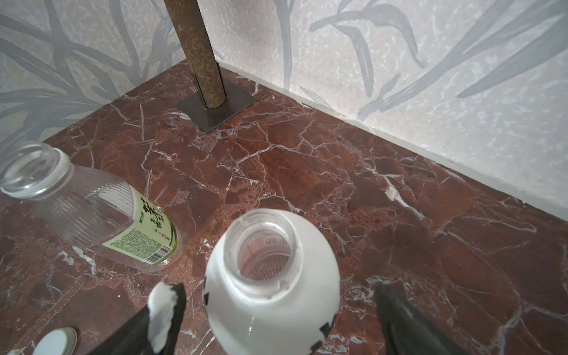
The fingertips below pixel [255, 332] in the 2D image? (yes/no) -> no
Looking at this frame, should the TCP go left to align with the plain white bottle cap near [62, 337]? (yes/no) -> yes
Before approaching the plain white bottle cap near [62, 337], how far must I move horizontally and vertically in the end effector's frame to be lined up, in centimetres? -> left 26.4 centimetres; down 18.2 centimetres
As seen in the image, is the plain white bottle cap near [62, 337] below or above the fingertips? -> below
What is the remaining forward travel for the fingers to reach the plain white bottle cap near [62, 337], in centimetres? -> ~7.2 centimetres
